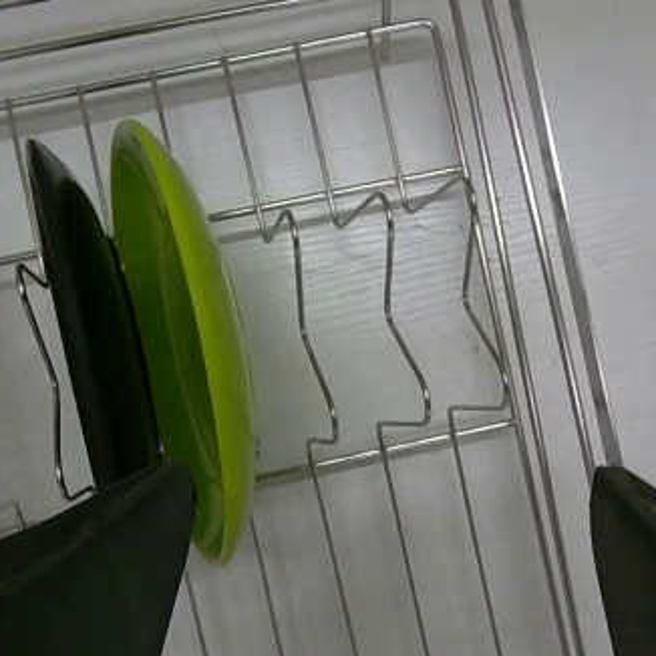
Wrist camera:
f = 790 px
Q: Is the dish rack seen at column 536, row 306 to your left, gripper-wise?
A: no
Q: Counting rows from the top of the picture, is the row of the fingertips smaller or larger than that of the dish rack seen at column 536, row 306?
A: larger
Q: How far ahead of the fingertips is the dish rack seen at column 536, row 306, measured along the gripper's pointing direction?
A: 17.5 cm
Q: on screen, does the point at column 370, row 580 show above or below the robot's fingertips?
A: below
